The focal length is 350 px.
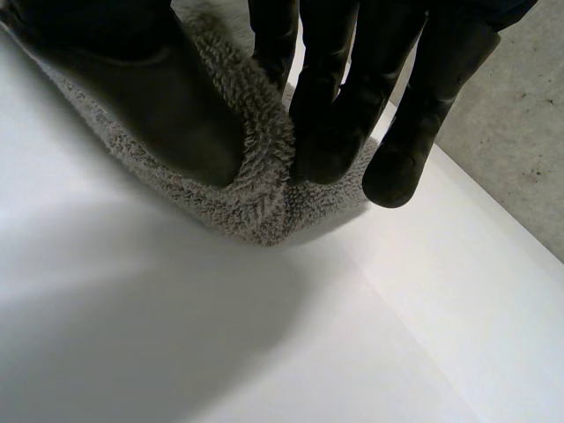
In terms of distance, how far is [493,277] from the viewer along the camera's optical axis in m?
0.396

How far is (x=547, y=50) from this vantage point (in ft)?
1.830

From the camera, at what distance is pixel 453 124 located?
25.95 inches

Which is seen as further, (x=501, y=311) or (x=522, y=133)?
(x=522, y=133)

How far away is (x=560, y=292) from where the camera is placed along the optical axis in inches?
18.38

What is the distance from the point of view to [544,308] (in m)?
0.406

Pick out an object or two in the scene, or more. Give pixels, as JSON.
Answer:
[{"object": "towel", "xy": [256, 203]}]

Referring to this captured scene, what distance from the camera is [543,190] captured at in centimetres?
58.0

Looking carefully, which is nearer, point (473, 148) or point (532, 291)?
point (532, 291)

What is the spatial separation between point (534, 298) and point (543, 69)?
39.0cm

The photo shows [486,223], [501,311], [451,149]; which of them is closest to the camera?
[501,311]

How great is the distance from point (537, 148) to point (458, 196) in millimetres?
198

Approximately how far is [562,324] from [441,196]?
0.201m

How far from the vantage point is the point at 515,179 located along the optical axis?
604 mm

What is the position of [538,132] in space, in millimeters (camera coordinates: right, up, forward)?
(435, 128, 577)

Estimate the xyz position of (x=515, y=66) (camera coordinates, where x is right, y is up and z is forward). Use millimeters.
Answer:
(405, 243, 587)

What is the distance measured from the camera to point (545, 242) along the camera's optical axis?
58.4 cm

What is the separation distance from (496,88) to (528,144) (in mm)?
112
